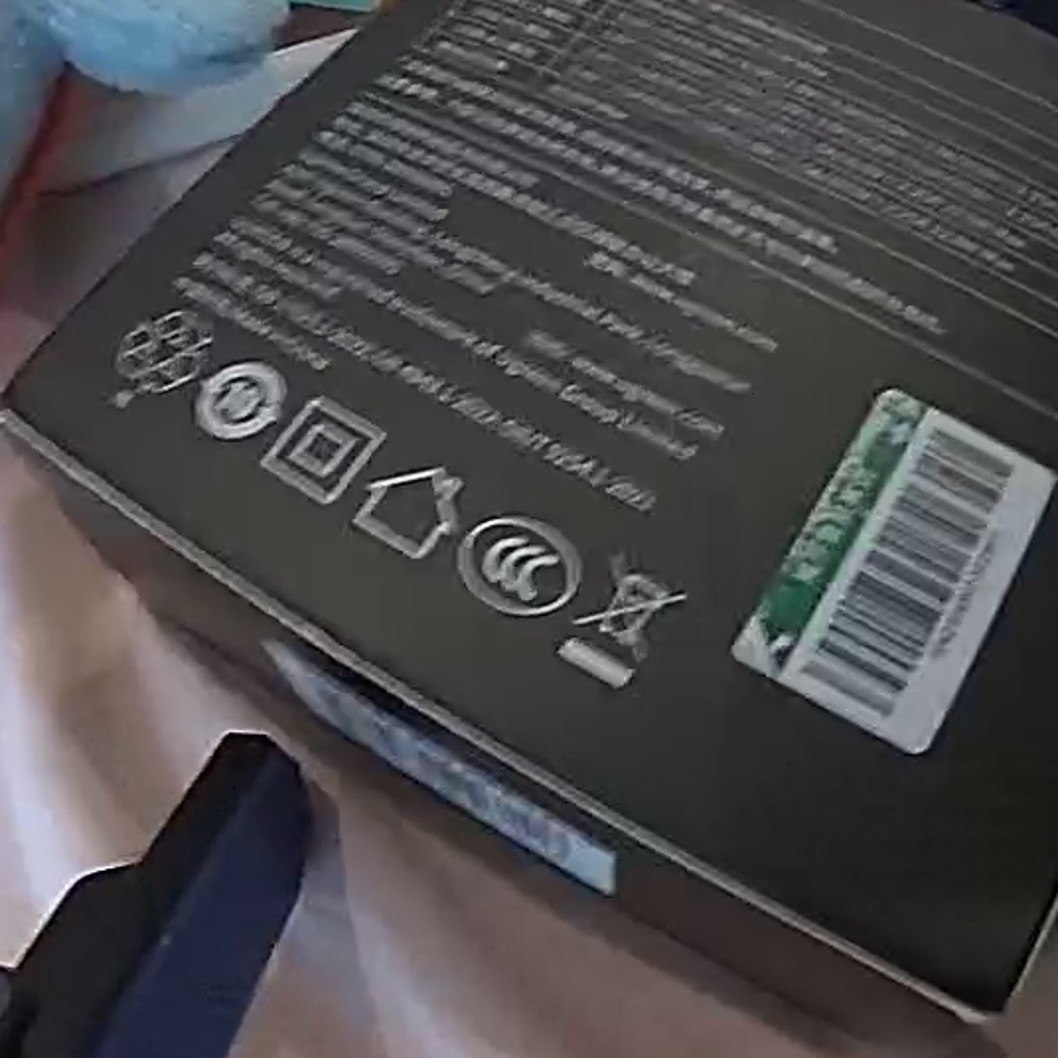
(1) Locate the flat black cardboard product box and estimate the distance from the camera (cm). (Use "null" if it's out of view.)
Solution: x=676, y=362, 10.4 cm
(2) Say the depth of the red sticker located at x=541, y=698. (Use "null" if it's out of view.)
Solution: null
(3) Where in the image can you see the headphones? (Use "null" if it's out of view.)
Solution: null
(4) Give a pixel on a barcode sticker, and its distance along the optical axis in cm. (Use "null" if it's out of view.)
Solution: x=901, y=571, 9.5 cm
